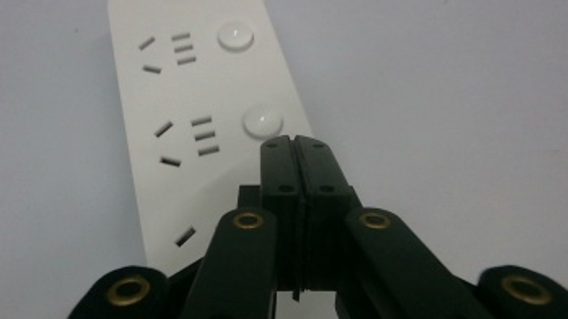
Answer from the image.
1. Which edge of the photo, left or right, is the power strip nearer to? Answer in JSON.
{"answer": "left"}
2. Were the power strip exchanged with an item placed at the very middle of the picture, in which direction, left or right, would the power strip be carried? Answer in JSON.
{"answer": "right"}
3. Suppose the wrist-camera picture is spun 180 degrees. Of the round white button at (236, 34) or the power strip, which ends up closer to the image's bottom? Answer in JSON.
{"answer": "the round white button"}
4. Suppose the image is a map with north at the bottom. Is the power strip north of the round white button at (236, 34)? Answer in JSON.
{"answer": "yes"}
